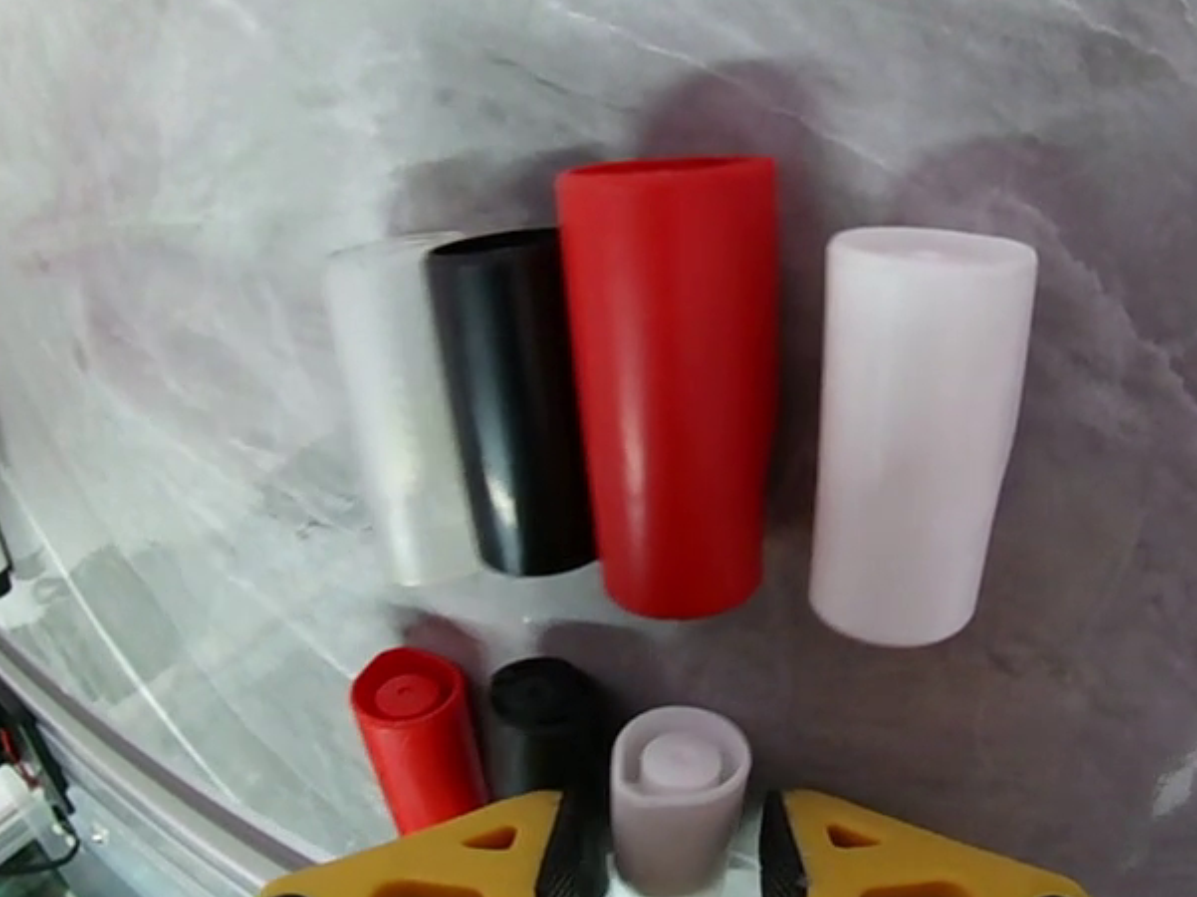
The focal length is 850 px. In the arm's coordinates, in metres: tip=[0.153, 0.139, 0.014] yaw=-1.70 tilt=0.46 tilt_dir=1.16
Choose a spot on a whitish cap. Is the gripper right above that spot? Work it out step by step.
Whitish cap: pixel (680, 808)
Going straight down, the gripper lands at: (684, 822)
Gap right in the picture ≈ 0.002 m
Gap up in the picture ≈ 0.008 m
Picture right, in the arm's axes = (cos(yaw), sin(yaw)) = (cos(-1.70), sin(-1.70)) = (-0.129, -0.992)
Picture up, in the arm's axes = (-sin(yaw), cos(yaw)) = (0.992, -0.129)
Move = gap right × picture right + gap up × picture up = 0.002 × (-0.129, -0.992) + 0.008 × (0.992, -0.129) = (0.008, -0.003) m
Target = tip + move = (0.153, 0.139) + (0.008, -0.003) = (0.161, 0.136) m
Length of the move = √(0.008² + (-0.003)²) = 0.009 m
Lined up (within 0.02 m)? 0.009 < 0.02, so yes
